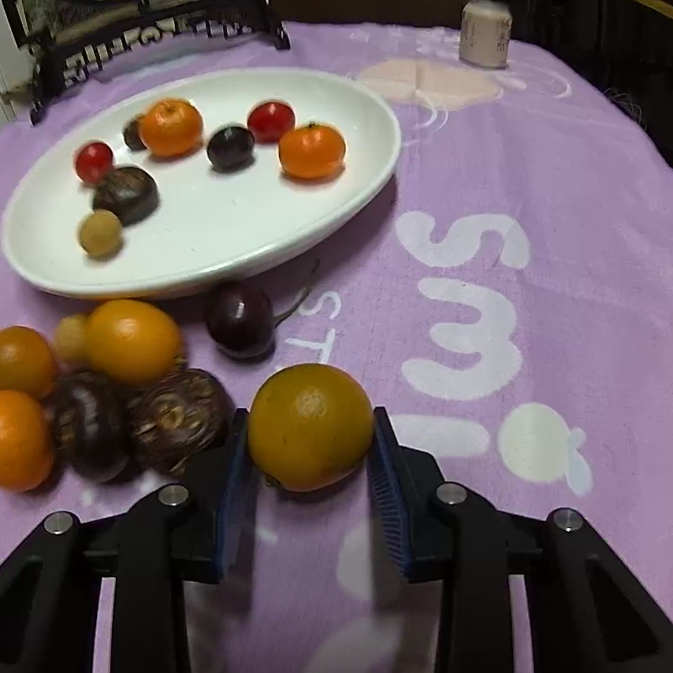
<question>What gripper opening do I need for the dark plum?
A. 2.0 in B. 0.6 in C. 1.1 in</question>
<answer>C.</answer>
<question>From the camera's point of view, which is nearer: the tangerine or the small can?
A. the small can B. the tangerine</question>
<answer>B.</answer>
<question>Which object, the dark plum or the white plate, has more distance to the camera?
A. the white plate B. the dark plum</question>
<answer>A.</answer>
